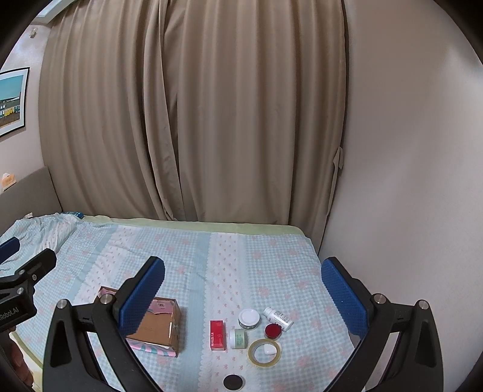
Which object lies further away from the lens, the empty cardboard box @ <163, 327> or pixel <126, 119>? Return JSON.
Answer:
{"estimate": "pixel <126, 119>"}
Which object lies further away from the lens, pixel <340, 107> or the red carton @ <218, 334>? Return JSON.
Answer:
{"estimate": "pixel <340, 107>"}
Which object lies further away from the lens, pixel <107, 169> or the white-lidded jar @ <249, 318>? Return JSON.
Answer:
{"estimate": "pixel <107, 169>"}
Which object lies further away from the lens, pixel <255, 322> or pixel <218, 289>? Return JSON.
Answer:
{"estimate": "pixel <218, 289>"}
Which object lies further away from the lens, pixel <97, 126> or pixel <356, 103>? Return JSON.
Answer:
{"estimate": "pixel <97, 126>"}
